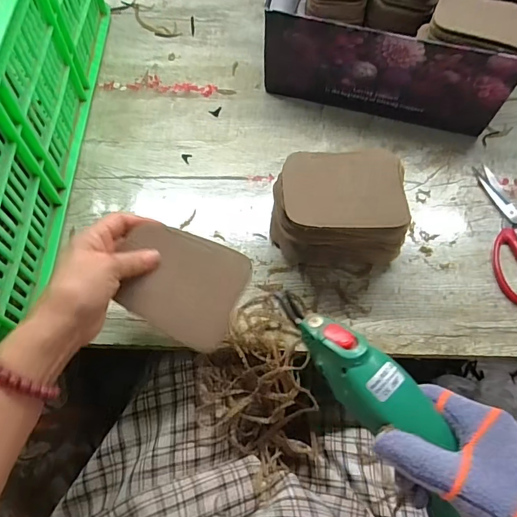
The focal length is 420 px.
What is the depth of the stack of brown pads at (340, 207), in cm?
45.3
